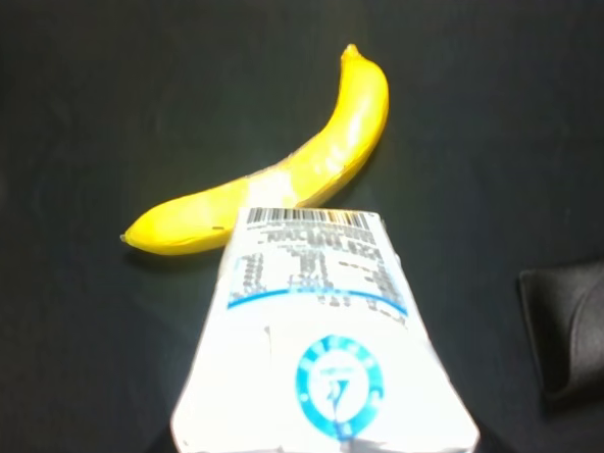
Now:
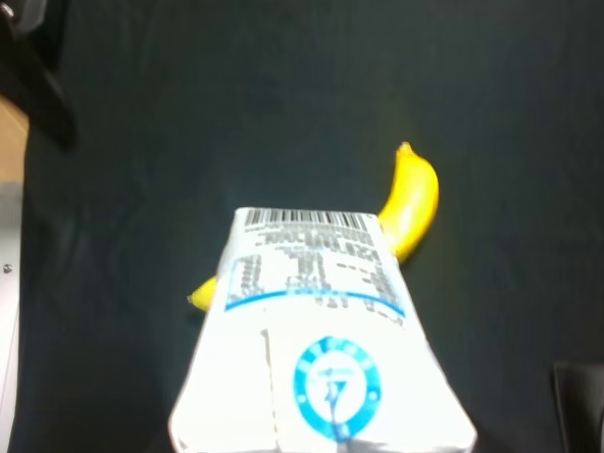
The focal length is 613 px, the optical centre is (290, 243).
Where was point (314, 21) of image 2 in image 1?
out of view
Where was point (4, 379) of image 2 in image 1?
out of view
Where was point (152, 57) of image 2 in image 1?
out of view
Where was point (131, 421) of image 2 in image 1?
[77, 373]
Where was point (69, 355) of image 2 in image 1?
[2, 309]
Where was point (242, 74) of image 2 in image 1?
out of view
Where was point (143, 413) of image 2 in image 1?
[89, 363]
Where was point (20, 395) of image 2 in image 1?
out of view
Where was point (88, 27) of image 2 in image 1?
out of view
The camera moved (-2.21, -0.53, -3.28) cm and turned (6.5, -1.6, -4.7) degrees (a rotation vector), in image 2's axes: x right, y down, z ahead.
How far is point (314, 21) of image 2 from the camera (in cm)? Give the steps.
In image 1: out of view, so can't triangulate
Depth ≈ 41.1 cm
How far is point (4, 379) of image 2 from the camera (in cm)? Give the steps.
In image 1: out of view, so can't triangulate
Depth ≈ 41.0 cm
